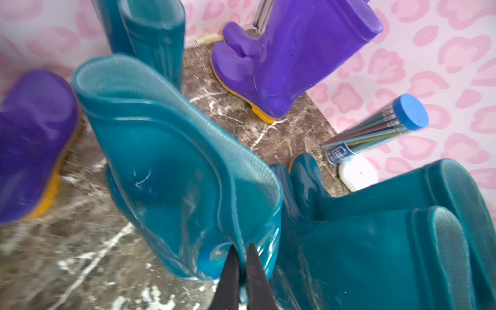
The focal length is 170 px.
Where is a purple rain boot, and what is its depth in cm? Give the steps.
Pixel: (38, 107)
Opposite edges: (39, 69), (39, 215)
Size in pixels = 215 - 69 = 146 px
True size ≈ 23.3 cm
Distance from the camera = focal length * true size / size in pixels = 170 * 23.3 / 146 = 27.1 cm
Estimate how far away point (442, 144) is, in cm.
41.3
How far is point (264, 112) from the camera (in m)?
0.44
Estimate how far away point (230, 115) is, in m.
0.44
